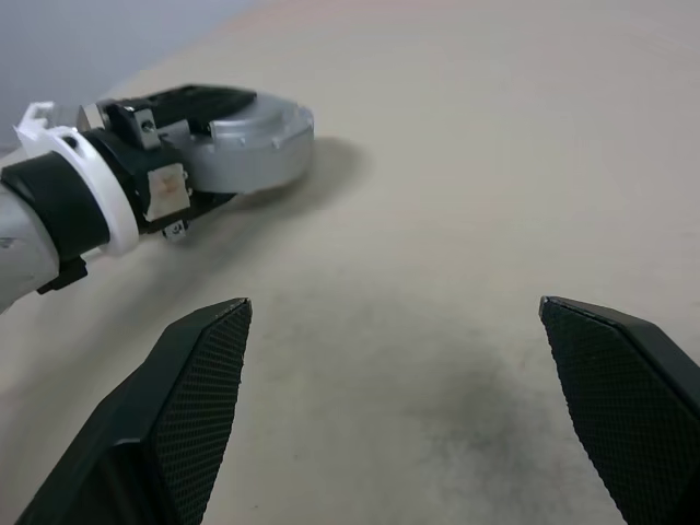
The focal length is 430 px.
Check whether point x=478, y=404 lies at a greater depth than point x=585, y=397. Answer yes or no.
Yes.
Distance of point x=153, y=287 relative to point x=202, y=207, in centimeters?
5.7
Hey, which is nearer the camera, point x=47, y=241 or point x=596, y=431?
point x=596, y=431
How far is it from point x=596, y=431 over to point x=478, y=404, in centimeters?
7.1
Along the camera's viewing axis, how much farther is point x=153, y=287 than point x=445, y=490, in centimeters?
11.8
Estimate the distance that separates point x=47, y=241 and point x=585, y=397. Give it in centimeters.
20.0
Tell me how far into the scene point x=202, y=207 sits, measured from the camera. Give it in centimeters.
23.9
